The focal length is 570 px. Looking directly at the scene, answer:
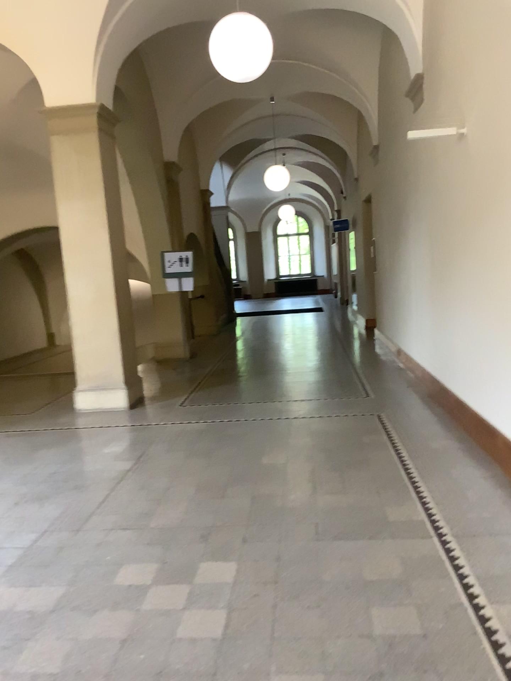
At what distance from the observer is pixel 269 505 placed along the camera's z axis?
3.56 m

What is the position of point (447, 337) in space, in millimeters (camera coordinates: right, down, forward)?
(1624, 41, 4773)

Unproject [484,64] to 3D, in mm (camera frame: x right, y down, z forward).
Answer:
(1486, -1740, 3660)

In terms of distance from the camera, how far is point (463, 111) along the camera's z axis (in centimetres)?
401

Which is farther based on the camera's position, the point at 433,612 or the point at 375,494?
the point at 375,494

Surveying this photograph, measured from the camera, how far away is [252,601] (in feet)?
8.35

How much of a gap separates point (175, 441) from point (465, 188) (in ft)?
10.2

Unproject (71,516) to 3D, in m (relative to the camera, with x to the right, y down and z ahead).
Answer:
(-1.14, 1.14, 3.53)

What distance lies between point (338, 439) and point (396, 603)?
238 cm

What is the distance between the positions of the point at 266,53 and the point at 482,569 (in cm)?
376

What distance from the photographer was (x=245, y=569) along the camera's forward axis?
9.25 feet

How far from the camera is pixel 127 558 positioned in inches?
117

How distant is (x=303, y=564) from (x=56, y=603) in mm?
1185

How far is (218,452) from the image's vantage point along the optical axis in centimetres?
462

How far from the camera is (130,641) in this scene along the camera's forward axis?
230 cm

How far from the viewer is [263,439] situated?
492 centimetres

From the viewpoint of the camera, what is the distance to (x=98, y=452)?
472 cm

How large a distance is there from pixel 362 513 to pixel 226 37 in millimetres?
3466

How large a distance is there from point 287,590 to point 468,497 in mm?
1479
